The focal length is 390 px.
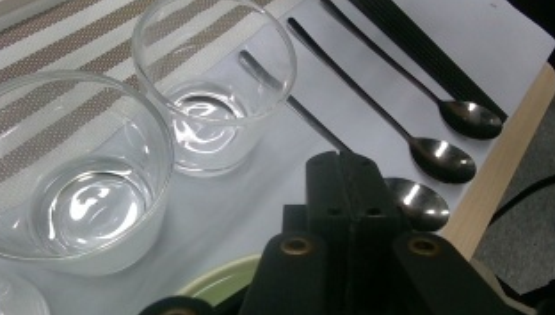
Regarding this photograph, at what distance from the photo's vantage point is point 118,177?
0.730 feet

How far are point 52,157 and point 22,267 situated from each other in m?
0.060

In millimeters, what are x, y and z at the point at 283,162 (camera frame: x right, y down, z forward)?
(5, 4, 257)

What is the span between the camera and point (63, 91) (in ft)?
0.531

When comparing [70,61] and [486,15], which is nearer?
[70,61]

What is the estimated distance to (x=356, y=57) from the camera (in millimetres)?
313

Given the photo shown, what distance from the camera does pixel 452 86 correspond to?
32.5cm

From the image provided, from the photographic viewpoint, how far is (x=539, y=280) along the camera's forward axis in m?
1.146

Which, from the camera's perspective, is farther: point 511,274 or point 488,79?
point 511,274

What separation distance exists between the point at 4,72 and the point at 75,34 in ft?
0.152

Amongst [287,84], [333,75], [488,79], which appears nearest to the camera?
[287,84]

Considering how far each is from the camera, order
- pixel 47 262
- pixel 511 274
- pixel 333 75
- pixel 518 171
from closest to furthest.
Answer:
pixel 47 262 < pixel 333 75 < pixel 511 274 < pixel 518 171

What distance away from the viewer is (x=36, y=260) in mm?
128

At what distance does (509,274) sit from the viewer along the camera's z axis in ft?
3.681

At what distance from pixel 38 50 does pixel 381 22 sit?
0.852 feet

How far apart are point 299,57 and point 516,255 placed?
3.920ft

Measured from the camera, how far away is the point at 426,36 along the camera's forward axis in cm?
34.0

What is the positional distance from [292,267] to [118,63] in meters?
0.228

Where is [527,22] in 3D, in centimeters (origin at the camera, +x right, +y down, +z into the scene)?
(27.1, -14.7, 39.9)

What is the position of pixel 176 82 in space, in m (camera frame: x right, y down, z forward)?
(-0.064, -0.048, 0.252)

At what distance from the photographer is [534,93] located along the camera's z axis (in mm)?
385

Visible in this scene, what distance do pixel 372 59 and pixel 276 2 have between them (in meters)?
0.091

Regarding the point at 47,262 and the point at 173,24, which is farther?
the point at 173,24
